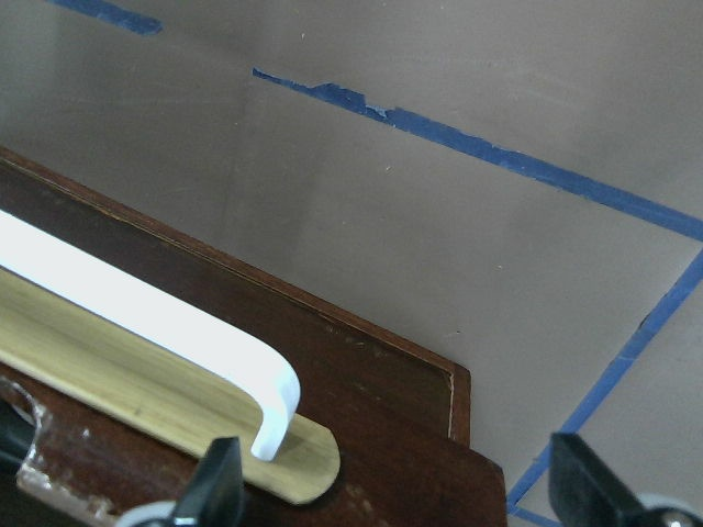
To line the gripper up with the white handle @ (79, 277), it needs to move 3.6 inches left.
